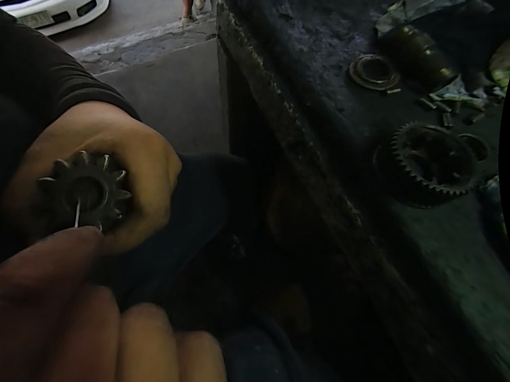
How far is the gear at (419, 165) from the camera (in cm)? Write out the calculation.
Opposite edges: (373, 163), (477, 163)
Real size ≈ 8.1 cm
Apparent size = 477 - 373 = 104 px
Focal length ≈ 250 px
Distance = focal length × real size / apparent size = 250 × 8.1 / 104 = 19.5 cm
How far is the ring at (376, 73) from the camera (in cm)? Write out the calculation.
Opposite edges: (347, 73), (398, 73)
Real size ≈ 5.3 cm
Apparent size = 398 - 347 = 51 px
Distance = focal length × real size / apparent size = 250 × 5.3 / 51 = 26.0 cm
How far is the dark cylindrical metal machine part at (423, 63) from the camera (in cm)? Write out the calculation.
Opposite edges: (394, 27), (442, 88)
Real size ≈ 7.7 cm
Apparent size = √((442 - 394)² + (88 - 27)²) = 78 px
Distance = focal length × real size / apparent size = 250 × 7.7 / 78 = 24.7 cm
